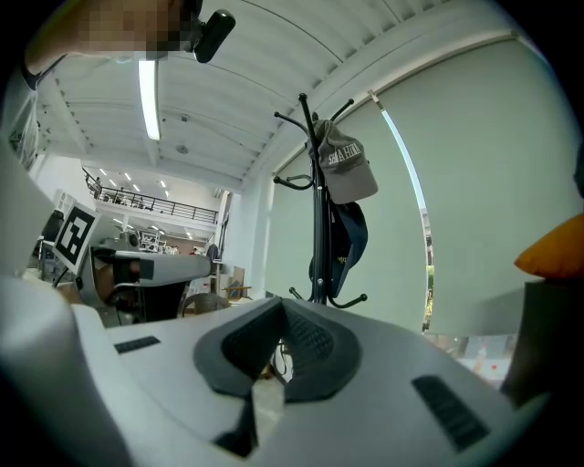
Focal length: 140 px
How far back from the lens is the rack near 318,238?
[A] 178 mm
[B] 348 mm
[B] 348 mm
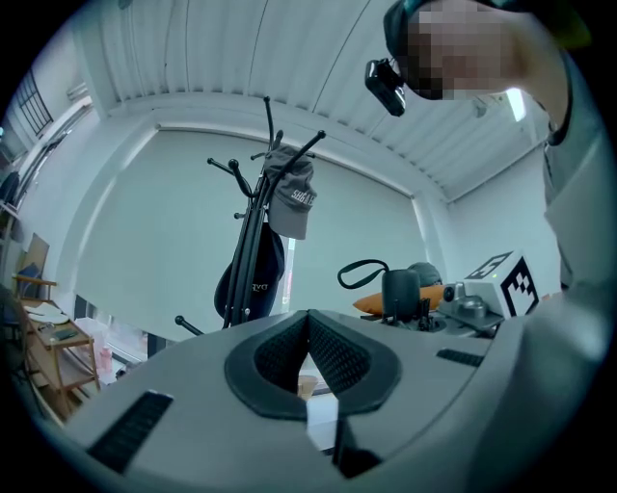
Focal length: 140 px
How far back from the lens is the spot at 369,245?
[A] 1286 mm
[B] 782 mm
[A] 1286 mm
